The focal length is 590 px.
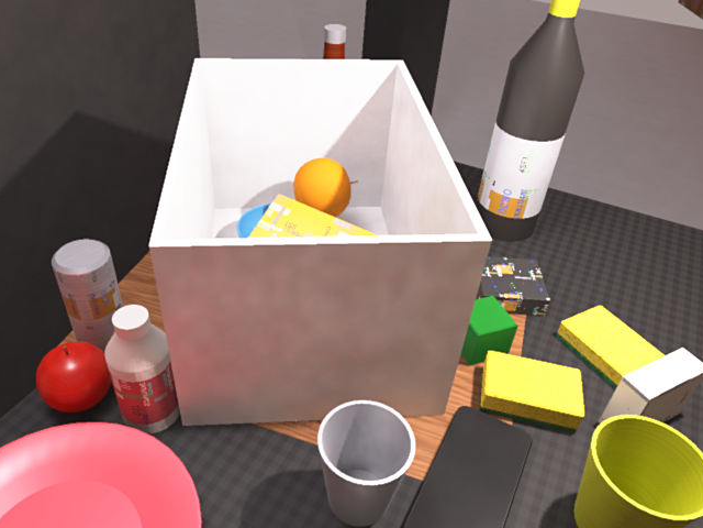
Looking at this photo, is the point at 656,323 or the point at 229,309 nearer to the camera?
the point at 229,309

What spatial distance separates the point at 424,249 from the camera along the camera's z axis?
46.1cm

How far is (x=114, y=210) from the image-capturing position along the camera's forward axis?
1.07m

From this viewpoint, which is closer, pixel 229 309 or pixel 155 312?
pixel 229 309

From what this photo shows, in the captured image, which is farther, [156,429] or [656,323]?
[656,323]

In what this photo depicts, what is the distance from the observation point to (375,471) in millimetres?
535

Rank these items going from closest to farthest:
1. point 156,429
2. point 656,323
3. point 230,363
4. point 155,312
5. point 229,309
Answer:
point 229,309 → point 230,363 → point 156,429 → point 155,312 → point 656,323

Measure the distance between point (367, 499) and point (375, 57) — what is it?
5.390ft

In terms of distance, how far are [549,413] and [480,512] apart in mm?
128

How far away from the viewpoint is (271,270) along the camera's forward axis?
1.496ft

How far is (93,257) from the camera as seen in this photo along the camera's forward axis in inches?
21.49

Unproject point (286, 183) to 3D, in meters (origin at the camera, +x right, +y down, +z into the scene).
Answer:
(-0.094, -0.115, 0.838)

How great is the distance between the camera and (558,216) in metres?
0.90

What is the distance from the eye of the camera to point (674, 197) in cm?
238.9

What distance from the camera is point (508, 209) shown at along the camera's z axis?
81.0 centimetres

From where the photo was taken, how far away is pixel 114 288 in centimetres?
57.4

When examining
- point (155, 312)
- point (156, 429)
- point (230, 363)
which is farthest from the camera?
point (155, 312)

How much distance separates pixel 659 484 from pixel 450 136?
2.31m

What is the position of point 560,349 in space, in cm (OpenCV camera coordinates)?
(23.8, 9.7, 68.5)

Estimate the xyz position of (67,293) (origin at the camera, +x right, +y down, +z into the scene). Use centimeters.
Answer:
(-27.0, 2.8, 54.8)

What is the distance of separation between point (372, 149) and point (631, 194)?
190.3cm

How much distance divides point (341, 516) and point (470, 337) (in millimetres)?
236

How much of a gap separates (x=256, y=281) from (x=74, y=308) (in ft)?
0.72
